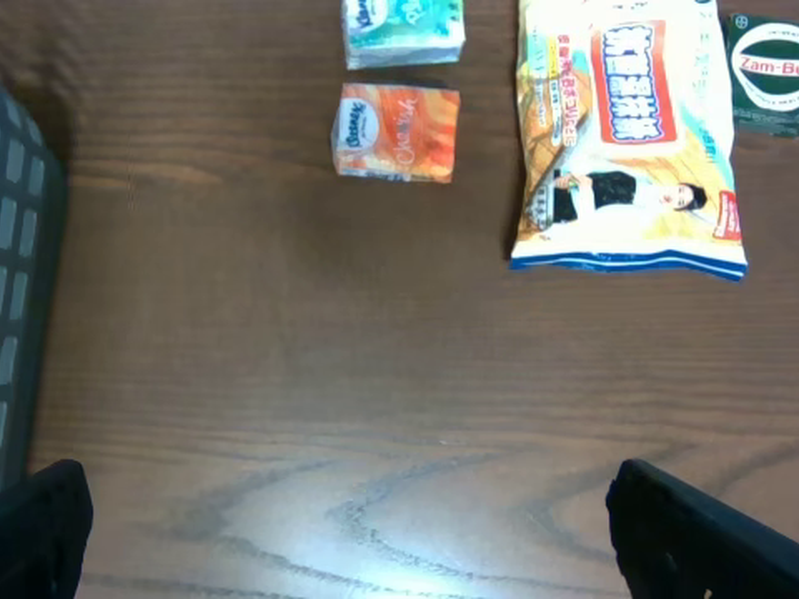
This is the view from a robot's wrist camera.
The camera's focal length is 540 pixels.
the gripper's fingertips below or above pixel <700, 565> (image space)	Above
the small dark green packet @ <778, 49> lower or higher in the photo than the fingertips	Higher
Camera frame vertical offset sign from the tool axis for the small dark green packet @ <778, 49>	Up
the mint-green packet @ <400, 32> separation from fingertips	0.308 m
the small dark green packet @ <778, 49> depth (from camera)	0.322 m
